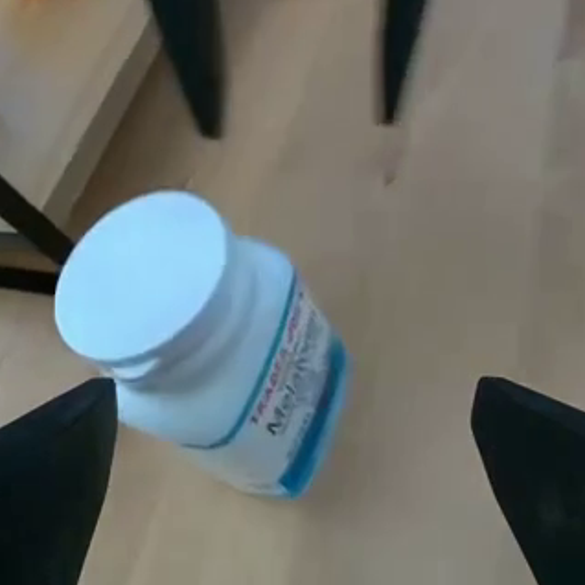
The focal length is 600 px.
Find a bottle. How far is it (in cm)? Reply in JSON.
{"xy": [203, 346], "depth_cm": 11.2}
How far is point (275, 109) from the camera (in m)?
0.254
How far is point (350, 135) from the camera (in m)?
0.229
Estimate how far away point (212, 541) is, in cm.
17.2
